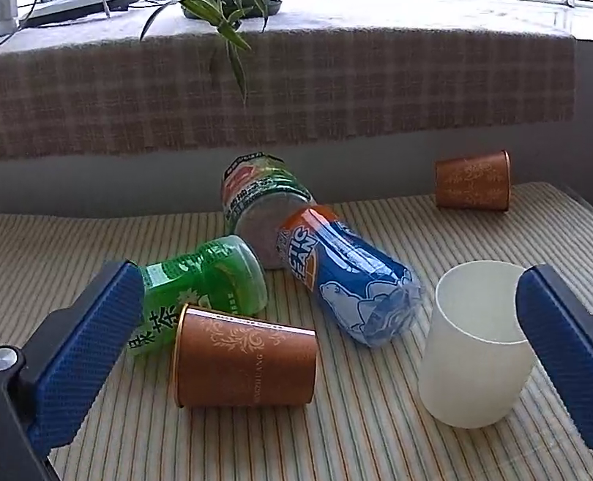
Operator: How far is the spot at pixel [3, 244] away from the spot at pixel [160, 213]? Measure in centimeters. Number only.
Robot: 20.6
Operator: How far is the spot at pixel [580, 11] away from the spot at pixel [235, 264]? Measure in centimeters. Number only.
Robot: 154.0
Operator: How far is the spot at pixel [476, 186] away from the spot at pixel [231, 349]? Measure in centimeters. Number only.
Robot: 33.7
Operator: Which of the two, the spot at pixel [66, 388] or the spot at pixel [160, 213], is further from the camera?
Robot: spot at pixel [160, 213]
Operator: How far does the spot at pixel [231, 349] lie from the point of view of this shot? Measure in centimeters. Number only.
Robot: 26.8
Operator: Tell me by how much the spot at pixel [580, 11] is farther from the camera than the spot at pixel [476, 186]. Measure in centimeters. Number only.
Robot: 71.0
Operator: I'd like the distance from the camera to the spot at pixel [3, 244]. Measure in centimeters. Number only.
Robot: 44.0
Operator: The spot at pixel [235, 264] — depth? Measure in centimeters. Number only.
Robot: 33.7
